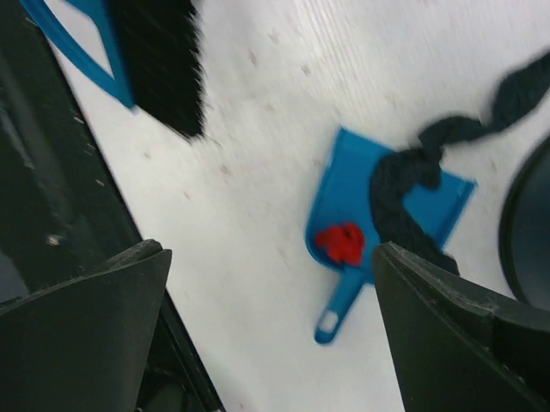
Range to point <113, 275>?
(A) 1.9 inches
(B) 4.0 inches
(B) 4.0 inches

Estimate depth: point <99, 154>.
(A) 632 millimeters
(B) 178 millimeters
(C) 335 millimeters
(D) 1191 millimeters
(C) 335 millimeters

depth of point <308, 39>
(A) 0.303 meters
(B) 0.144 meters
(A) 0.303 meters

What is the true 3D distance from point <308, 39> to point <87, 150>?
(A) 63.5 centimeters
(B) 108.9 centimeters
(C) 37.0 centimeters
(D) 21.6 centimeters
(D) 21.6 centimeters

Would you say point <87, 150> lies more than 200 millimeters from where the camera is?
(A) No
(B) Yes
(B) Yes

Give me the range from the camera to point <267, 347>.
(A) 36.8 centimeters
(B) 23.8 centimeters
(A) 36.8 centimeters

